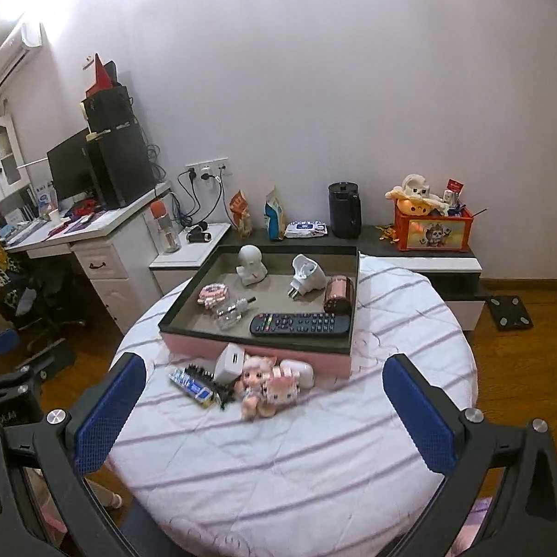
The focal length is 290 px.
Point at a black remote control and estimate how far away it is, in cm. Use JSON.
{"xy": [300, 324], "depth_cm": 41.4}
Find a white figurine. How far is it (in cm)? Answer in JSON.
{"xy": [250, 264], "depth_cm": 52.0}
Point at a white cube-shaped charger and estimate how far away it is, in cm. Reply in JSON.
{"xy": [232, 361], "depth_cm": 34.5}
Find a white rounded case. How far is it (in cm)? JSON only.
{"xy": [299, 367], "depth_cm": 32.9}
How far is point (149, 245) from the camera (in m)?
1.319
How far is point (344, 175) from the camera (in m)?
1.203
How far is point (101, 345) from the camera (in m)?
1.550
